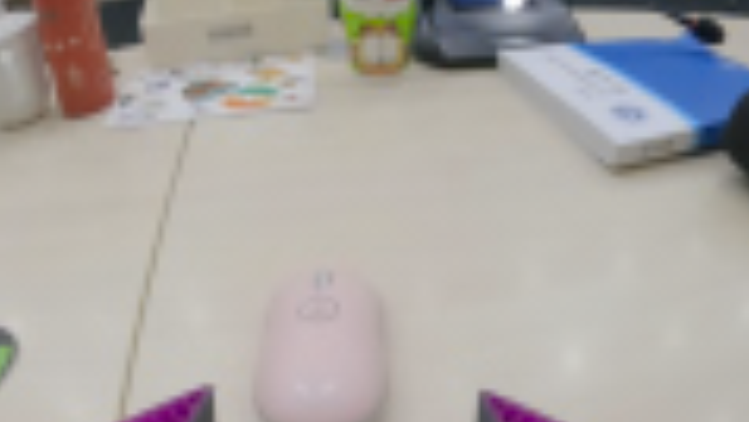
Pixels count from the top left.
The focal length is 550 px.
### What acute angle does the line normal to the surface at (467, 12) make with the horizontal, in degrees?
72

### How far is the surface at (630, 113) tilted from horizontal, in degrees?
3

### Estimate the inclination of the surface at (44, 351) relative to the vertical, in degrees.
90

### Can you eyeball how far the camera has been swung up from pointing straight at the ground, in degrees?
53

